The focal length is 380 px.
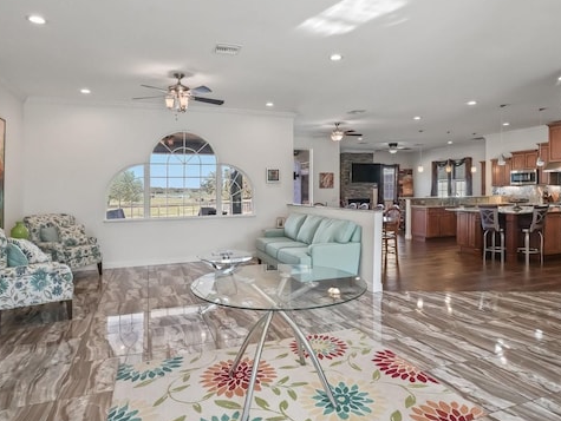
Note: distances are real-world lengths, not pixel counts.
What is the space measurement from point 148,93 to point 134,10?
2.95m

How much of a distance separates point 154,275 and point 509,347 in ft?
15.9

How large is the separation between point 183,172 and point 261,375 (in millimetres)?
4934

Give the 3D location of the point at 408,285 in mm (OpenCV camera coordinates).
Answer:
(1774, 1041, 5375)

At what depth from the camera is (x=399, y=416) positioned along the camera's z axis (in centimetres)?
233

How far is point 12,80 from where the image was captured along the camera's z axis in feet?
17.0

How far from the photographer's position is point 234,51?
4.16m

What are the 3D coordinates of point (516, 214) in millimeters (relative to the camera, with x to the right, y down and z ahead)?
(4407, 55, 7115)

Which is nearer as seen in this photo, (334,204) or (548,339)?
(548,339)

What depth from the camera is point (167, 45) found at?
3.98m

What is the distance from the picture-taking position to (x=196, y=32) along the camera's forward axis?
3666mm

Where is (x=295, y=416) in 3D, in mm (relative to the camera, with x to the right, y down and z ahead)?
(91, 1216, 2336)

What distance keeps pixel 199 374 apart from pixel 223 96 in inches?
177

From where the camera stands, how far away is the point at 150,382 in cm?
277

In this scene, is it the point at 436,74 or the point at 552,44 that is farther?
the point at 436,74

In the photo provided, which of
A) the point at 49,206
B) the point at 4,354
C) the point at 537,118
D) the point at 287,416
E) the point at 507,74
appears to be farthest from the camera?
the point at 537,118

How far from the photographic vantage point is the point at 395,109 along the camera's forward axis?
23.8ft

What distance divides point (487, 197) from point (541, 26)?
824 cm

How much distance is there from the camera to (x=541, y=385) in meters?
2.66

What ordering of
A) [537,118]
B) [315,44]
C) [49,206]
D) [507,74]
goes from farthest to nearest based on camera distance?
[537,118] → [49,206] → [507,74] → [315,44]

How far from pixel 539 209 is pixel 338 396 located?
6.14 m

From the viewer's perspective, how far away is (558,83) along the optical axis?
5413 mm
